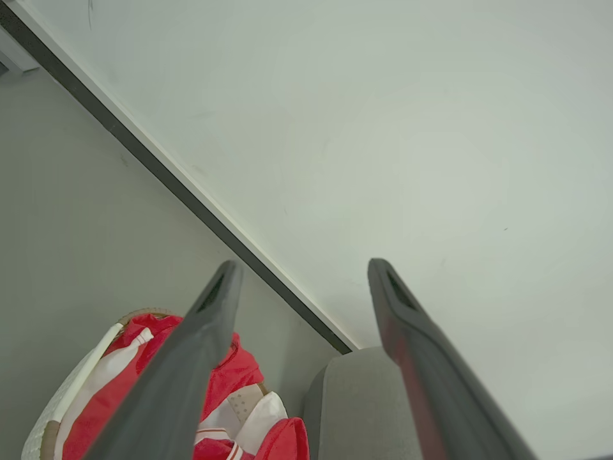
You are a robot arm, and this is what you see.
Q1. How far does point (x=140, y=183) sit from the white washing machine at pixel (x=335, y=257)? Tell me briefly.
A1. I can't find the white washing machine in this picture.

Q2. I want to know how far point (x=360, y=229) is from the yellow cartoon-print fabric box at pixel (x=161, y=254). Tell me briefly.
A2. I can't find the yellow cartoon-print fabric box in this picture.

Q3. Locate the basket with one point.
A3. (x=48, y=427)

